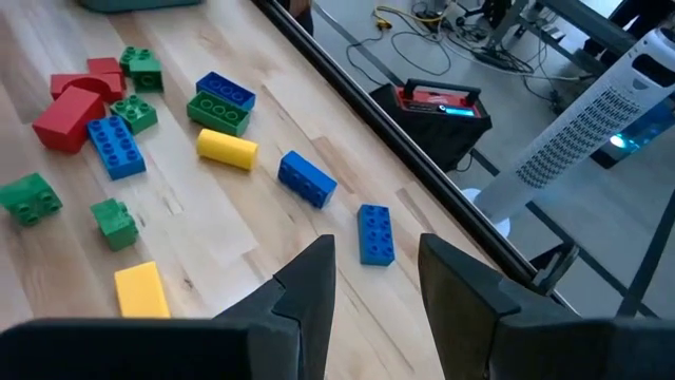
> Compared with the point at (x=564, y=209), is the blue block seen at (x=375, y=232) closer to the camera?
Yes
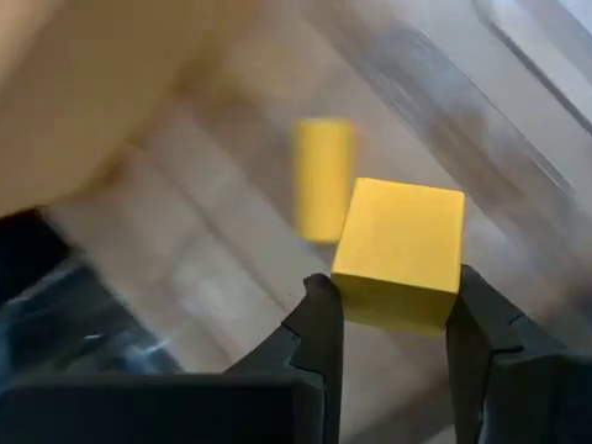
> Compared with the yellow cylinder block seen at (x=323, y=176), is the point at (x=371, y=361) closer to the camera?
No
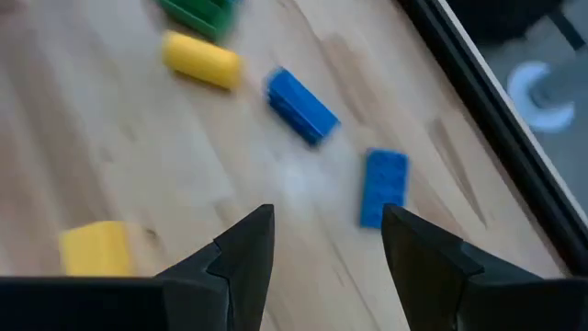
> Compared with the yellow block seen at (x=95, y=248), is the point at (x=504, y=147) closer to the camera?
No
